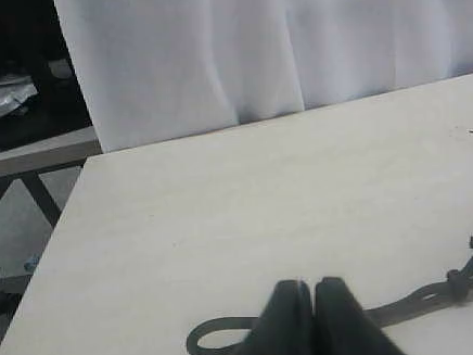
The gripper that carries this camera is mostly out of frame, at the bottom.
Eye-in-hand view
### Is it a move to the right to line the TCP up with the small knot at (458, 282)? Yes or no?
Yes

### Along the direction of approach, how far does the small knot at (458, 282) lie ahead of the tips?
The small knot at (458, 282) is 22.9 centimetres ahead.

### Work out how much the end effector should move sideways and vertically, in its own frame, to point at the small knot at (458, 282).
You'd move 10.3 centimetres to the right and 11.4 centimetres down.

